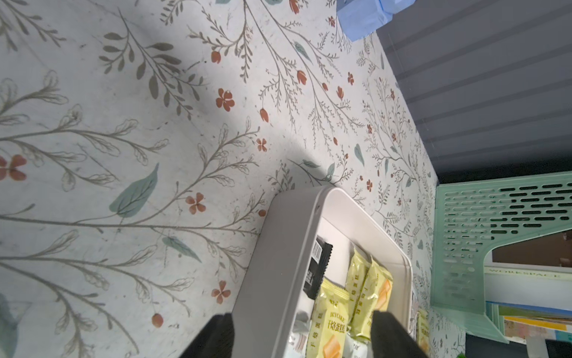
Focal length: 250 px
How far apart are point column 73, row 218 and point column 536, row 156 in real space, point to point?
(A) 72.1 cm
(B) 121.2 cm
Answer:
(A) 72.1 cm
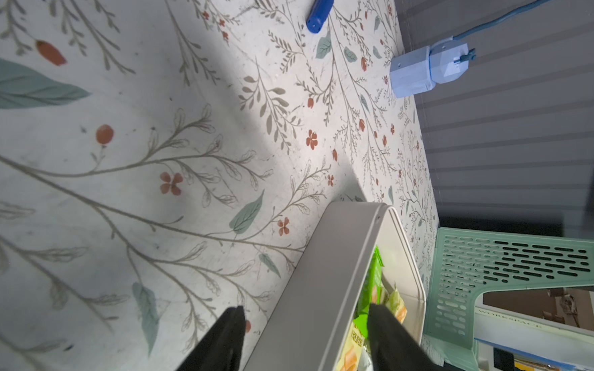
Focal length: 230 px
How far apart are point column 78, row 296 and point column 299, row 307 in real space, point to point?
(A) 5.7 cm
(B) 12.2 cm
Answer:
(B) 12.2 cm
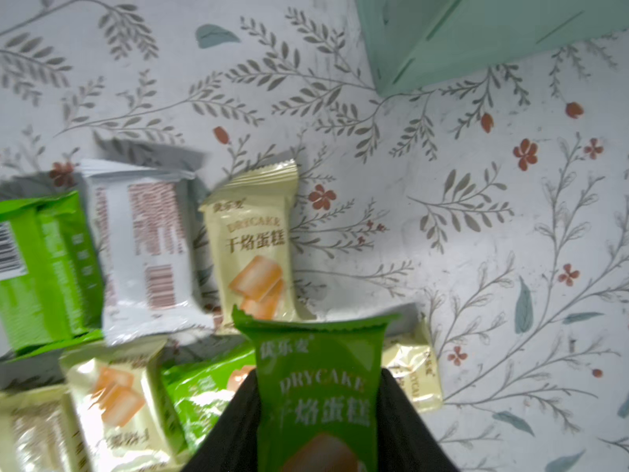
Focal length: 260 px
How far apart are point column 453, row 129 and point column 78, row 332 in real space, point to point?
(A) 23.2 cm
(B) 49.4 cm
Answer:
(A) 23.2 cm
